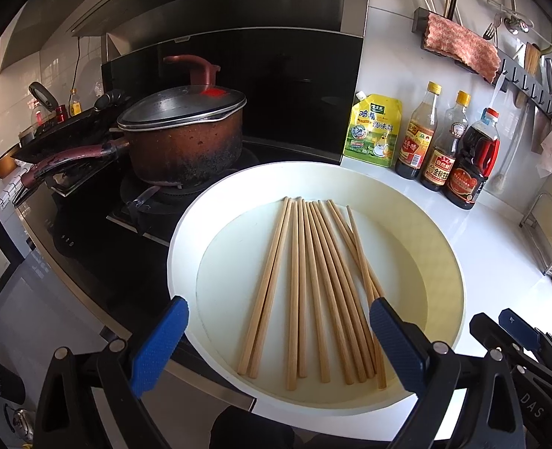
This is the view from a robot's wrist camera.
the lidded brown pot located at (183, 141) distance from viewpoint - 24.3 cm
the spot at (174, 317) distance from viewpoint - 8.9 cm
the round white basin located at (444, 246) distance from viewpoint - 20.8 cm
the spot at (425, 198) distance from viewpoint - 42.7 cm
the spot at (396, 160) distance from viewpoint - 50.5 cm
the spot at (253, 182) distance from viewpoint - 29.0 cm
